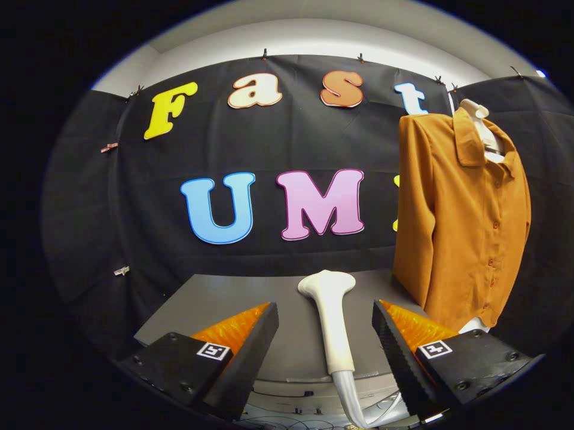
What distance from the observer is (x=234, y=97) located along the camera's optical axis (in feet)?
2.317

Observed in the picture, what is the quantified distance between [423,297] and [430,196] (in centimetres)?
20.8

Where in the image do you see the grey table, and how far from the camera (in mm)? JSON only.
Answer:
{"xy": [226, 298], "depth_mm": 379}

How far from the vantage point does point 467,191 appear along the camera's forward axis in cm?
23.6

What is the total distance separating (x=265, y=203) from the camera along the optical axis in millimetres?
803

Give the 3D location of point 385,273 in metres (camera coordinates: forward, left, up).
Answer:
(0.405, -0.232, -0.163)

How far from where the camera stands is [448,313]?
0.793ft

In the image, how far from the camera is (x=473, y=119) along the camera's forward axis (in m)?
0.228

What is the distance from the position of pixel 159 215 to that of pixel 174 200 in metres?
0.126

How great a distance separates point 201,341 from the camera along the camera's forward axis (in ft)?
0.242

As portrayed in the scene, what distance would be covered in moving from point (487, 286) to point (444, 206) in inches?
10.81

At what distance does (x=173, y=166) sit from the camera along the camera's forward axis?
74.7 cm

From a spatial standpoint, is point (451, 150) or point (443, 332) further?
point (451, 150)

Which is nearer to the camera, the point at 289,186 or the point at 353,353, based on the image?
the point at 353,353

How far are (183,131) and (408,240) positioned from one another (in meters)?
0.948

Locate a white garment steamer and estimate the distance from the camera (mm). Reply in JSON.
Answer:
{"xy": [331, 322], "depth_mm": 245}

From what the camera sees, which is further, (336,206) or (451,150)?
(336,206)

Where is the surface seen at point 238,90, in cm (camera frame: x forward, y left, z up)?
(69.9, 25.9, 64.4)

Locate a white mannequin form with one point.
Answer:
(480, 122)

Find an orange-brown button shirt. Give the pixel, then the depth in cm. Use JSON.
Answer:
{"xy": [466, 221], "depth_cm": 23.9}

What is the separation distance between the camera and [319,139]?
76.5cm
